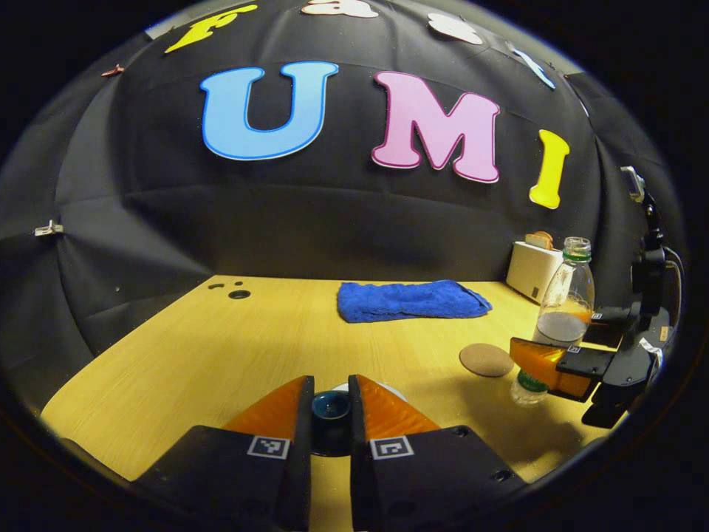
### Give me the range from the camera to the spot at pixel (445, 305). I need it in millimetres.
About 468 millimetres from the camera.

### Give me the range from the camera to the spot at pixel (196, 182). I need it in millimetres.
About 442 millimetres from the camera.

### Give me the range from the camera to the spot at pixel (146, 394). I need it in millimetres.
About 158 millimetres from the camera.

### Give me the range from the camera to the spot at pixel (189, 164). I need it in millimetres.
About 414 millimetres from the camera.

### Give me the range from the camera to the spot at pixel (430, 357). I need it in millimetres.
About 318 millimetres from the camera.

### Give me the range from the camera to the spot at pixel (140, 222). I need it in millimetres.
About 442 millimetres from the camera.

